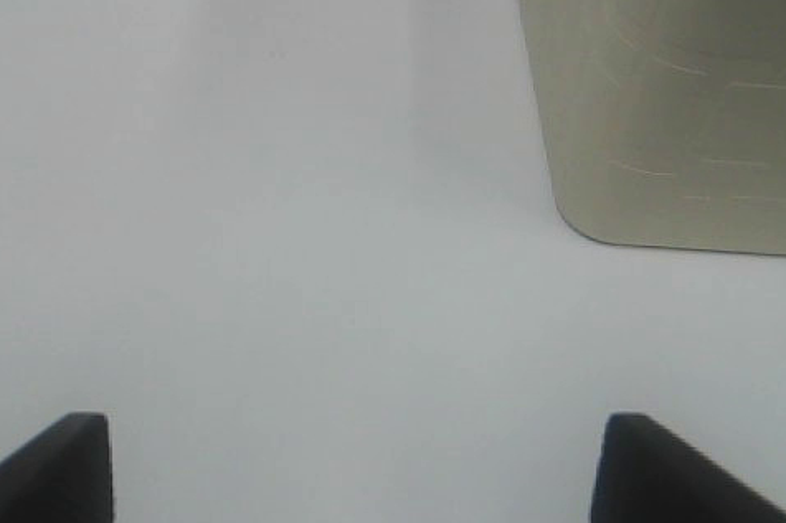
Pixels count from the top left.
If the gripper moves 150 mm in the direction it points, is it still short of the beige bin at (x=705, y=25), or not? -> yep
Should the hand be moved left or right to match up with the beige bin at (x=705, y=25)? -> right
